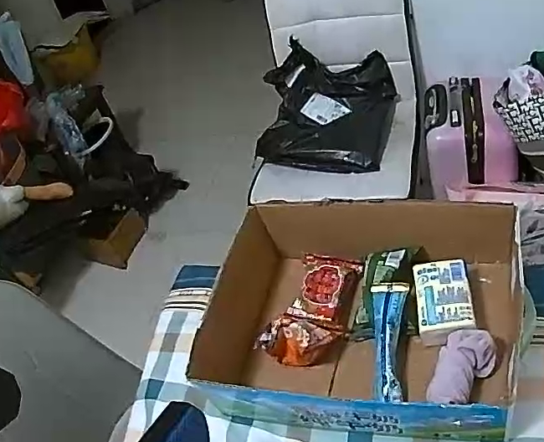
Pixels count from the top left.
Q: Could you work out the distance between the rolled pink cloth at x=465, y=361 and the tissue pack at x=443, y=297 in inches? Leave out the unit.
A: 3.3
Q: From where the camera is, is the spot at pixel x=245, y=5 the more distant one compared to the grey chair at x=3, y=352? True or false?
A: true
Q: So which is further, the pink suitcase at x=465, y=138 or the open cardboard box at x=234, y=301?
A: pink suitcase
Q: Is it the case that the spot at pixel x=177, y=290 is closer to the camera than the black bag at x=331, y=109? True or false?
A: true
Q: What's the distance to the long blue packet at x=388, y=340 from the camera position in inches? Leave out the unit.
A: 21.8
Q: How far away from the viewer does the tissue pack at x=443, y=297 sit in inches? Leave out the unit.
A: 21.7
